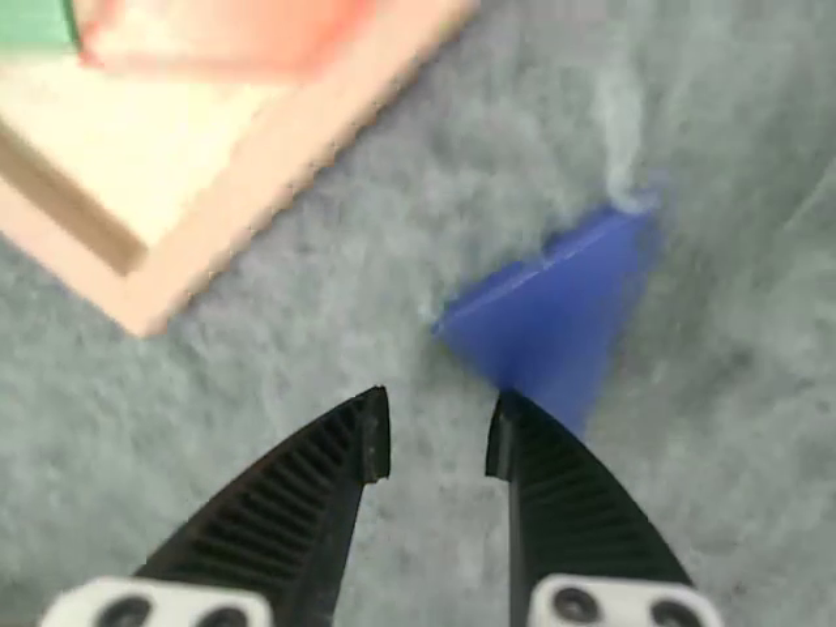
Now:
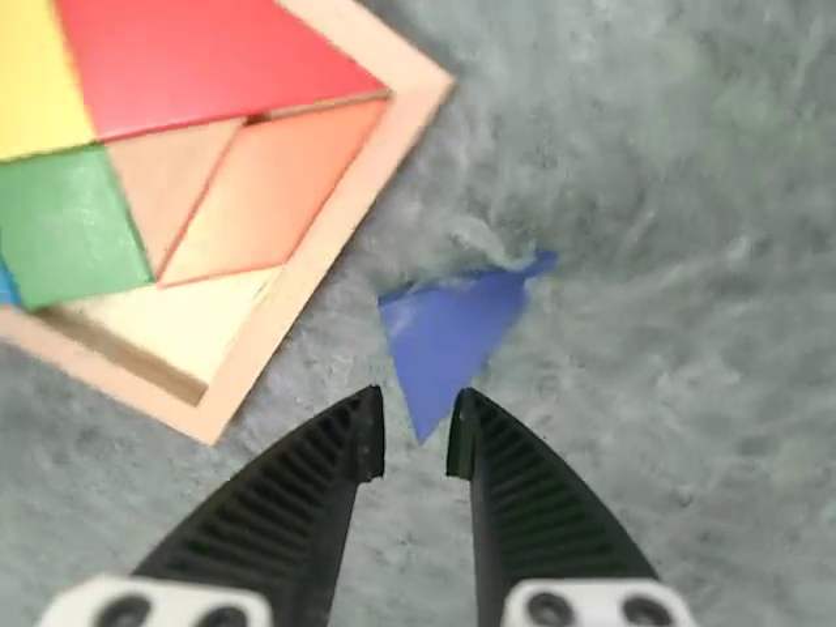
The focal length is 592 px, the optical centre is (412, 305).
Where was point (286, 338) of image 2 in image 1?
[281, 212]
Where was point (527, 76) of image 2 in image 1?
out of view
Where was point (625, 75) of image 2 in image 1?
out of view
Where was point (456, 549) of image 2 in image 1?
[439, 534]
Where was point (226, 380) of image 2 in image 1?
[176, 247]
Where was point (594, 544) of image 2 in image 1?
on the gripper
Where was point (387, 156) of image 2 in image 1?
out of view
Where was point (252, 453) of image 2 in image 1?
[197, 358]
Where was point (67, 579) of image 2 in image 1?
out of view
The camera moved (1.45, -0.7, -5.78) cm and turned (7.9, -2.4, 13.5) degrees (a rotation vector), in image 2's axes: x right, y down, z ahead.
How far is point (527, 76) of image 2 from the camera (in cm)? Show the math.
Same point in image 1: out of view, so can't triangulate
Depth by eye: about 14.8 cm
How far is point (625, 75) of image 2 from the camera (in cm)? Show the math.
Same point in image 1: out of view, so can't triangulate
Depth by eye: about 14.8 cm
